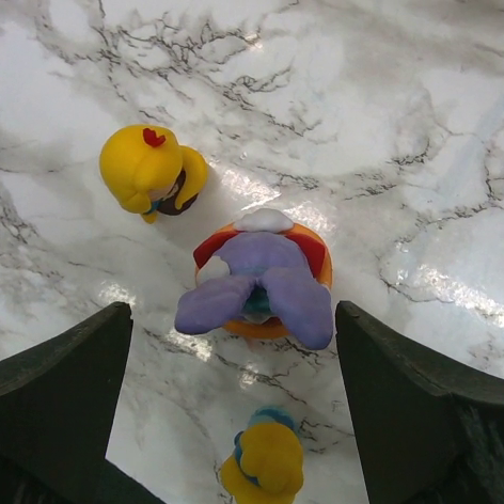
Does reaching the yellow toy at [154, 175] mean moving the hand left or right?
left

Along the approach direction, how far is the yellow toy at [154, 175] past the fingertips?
about 0.048 meters

